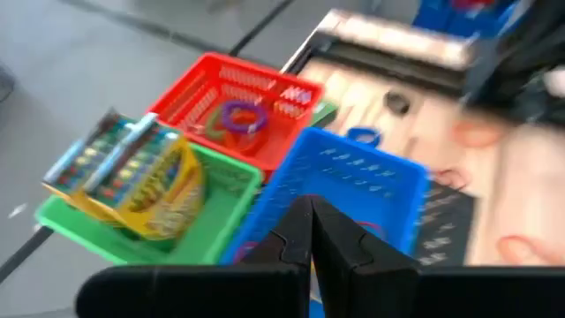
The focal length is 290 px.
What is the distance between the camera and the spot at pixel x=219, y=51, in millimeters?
2024
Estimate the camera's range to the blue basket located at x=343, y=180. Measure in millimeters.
287
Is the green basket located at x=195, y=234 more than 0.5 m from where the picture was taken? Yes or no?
no
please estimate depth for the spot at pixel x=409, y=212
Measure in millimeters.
218
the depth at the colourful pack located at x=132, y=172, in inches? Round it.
8
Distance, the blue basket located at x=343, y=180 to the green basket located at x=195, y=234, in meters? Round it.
0.15
